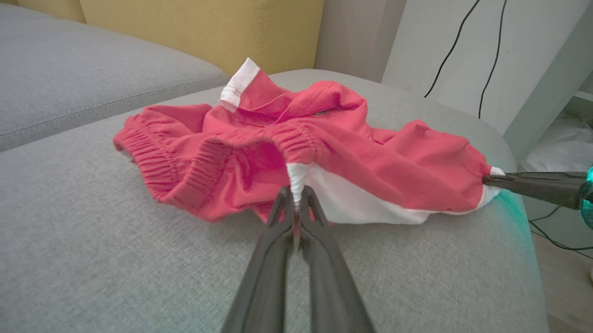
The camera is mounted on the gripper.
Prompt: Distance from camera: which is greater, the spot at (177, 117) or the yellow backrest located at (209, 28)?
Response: The yellow backrest located at (209, 28)

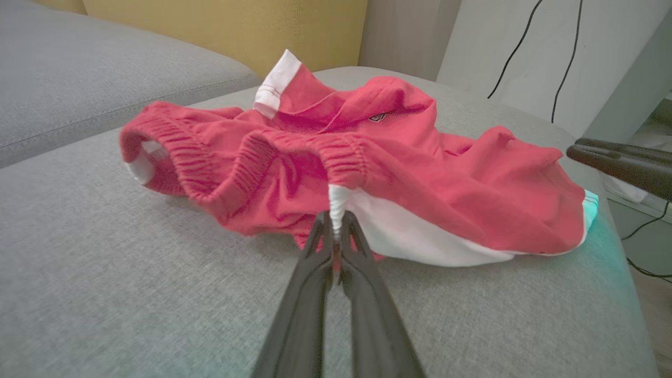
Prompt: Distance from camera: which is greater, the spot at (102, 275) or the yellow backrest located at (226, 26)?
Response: The yellow backrest located at (226, 26)

